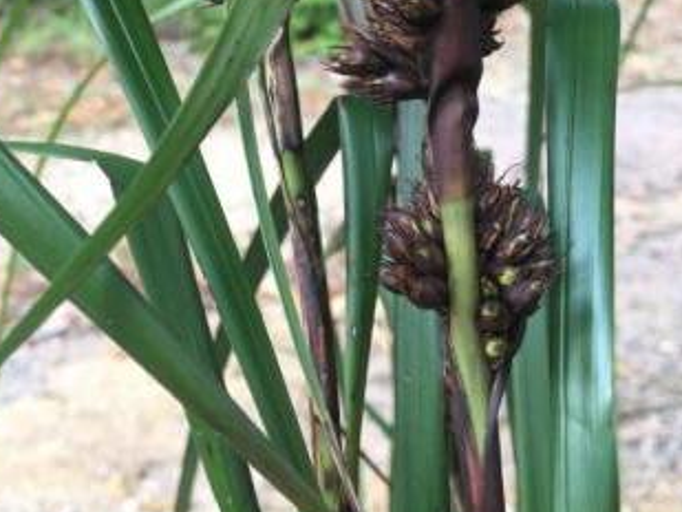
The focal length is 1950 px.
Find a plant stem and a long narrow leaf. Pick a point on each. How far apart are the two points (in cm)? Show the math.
Plant stem: pixel (303, 219), depth ≈ 45.9 cm
Long narrow leaf: pixel (146, 98), depth ≈ 42.2 cm
Offset across the image ≈ 4.5 cm
Depth offset = 45.9 - 42.2 = 3.7 cm
Distance = sqrt(offset across the image^2 + depth offset^2) = sqrt(4.5^2 + 3.7^2) = 5.8 cm
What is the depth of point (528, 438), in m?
0.448
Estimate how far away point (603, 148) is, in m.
0.415
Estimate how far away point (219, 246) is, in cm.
41.9
